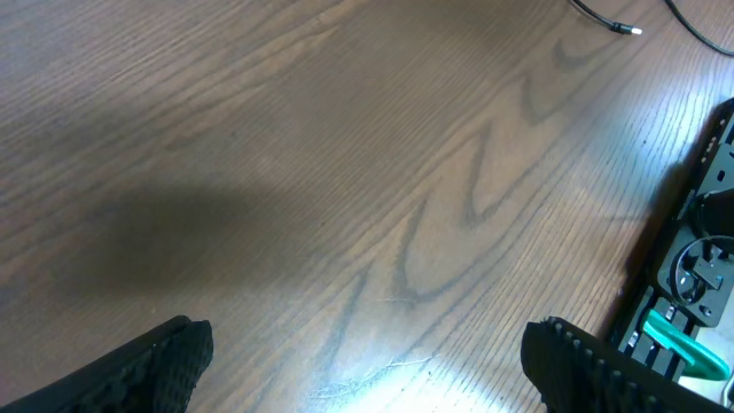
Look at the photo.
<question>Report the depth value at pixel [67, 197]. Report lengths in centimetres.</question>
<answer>Roughly 28.4 cm from the viewpoint.</answer>
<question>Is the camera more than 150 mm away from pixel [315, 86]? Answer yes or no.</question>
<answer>yes</answer>
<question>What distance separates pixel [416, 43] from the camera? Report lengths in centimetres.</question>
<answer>Its depth is about 39.5 cm.</answer>
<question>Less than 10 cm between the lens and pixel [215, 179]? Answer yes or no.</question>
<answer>no</answer>
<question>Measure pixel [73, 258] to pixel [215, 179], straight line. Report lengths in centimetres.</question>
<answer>Around 11.5 cm.</answer>
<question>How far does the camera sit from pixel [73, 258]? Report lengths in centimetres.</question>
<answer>About 27.3 cm.</answer>
